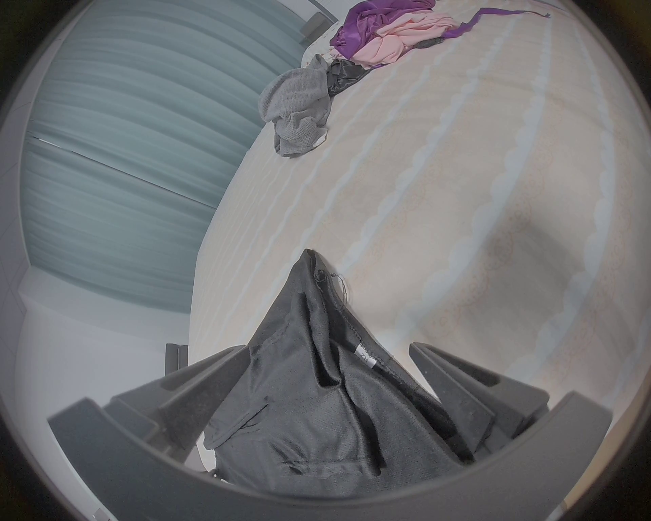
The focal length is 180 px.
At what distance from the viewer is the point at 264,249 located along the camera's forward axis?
0.981ft

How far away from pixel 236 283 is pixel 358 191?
0.317 meters

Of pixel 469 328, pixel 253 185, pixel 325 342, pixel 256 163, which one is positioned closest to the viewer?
pixel 469 328

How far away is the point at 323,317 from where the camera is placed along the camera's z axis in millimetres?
143

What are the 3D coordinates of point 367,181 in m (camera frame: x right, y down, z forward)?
(0.045, -0.084, 0.173)

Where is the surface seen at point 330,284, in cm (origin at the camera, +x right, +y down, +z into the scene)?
(0.4, 2.1, 15.8)

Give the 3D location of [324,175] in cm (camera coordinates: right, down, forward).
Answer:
(-0.1, -11.8, 23.1)

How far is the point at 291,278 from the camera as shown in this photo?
0.194m

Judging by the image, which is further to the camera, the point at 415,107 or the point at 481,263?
the point at 415,107

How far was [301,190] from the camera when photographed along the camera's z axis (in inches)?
10.37

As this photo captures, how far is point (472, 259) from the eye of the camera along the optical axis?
9.3 centimetres

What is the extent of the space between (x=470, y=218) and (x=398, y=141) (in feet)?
0.374

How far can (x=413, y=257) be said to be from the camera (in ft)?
0.400

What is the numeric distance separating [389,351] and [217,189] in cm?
164.6

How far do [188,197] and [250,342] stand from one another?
5.175 ft

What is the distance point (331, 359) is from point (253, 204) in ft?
1.371

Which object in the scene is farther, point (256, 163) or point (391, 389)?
point (256, 163)

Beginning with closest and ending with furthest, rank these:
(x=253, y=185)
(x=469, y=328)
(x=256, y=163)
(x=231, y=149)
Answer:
(x=469, y=328)
(x=253, y=185)
(x=256, y=163)
(x=231, y=149)

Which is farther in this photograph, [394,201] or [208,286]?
[208,286]

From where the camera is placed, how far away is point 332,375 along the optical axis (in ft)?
0.392

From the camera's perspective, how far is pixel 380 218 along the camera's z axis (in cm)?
15.1

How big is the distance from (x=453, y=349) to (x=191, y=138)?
167.2 centimetres

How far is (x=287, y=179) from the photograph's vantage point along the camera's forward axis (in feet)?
1.037
